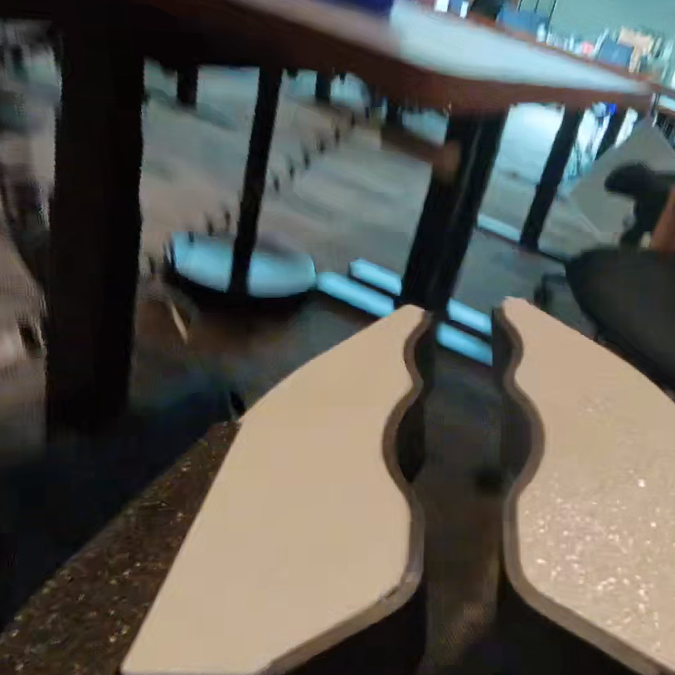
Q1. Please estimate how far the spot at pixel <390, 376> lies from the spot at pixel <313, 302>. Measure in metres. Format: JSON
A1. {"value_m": 1.76}

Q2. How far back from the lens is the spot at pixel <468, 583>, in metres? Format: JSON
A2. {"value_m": 1.05}

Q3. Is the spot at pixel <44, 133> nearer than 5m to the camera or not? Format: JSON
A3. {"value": true}

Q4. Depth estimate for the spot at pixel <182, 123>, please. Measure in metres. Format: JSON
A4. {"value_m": 3.18}

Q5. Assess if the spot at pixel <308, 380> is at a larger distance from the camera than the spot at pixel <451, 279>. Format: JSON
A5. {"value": false}

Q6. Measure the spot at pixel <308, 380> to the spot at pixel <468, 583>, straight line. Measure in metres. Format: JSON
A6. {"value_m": 1.05}

